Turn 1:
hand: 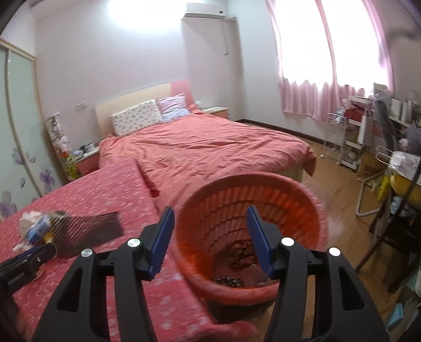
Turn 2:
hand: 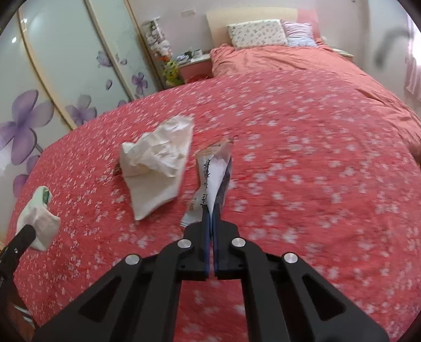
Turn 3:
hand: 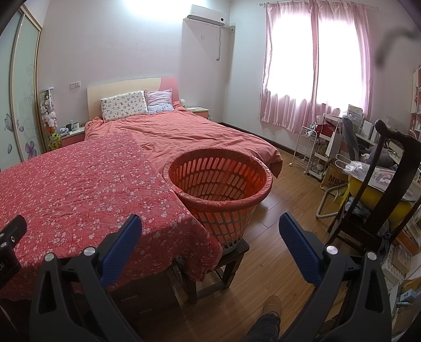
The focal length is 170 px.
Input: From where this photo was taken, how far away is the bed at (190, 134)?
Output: 144.9 cm
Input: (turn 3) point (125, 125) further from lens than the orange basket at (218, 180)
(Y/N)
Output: Y
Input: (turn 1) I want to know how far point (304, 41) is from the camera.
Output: 146.9 cm
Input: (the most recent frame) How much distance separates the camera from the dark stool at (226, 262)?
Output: 50.0 cm
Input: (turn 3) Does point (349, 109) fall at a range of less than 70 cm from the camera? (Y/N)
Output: N
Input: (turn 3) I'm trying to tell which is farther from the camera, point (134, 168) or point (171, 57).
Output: Point (171, 57)
